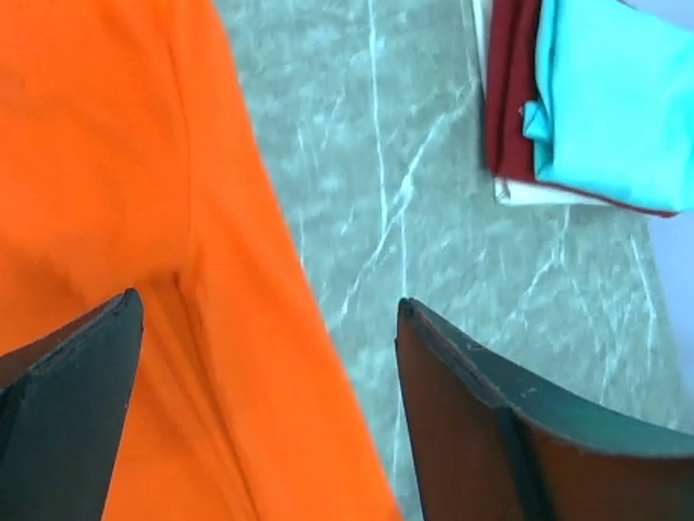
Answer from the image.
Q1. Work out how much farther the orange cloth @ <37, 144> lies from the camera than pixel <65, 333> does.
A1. Around 19.5 cm.

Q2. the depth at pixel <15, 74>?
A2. Around 30.0 cm.

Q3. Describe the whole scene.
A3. A large orange cloth with some creases is spread over the left side of a grey-green surface with white, marble-like veins. At the upper right is a small stack of folded cloths, with turquoise on top, dark red beneath it and white at the bottom. Two dark gripper fingers reach in from the lower left and lower right.

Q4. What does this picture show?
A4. It shows a gripper's two dark fingers above a marble-patterned surface with a spread-out orange cloth and a stack of folded cloths on it.

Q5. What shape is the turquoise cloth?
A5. It is folded into a roughly rectangular shape.

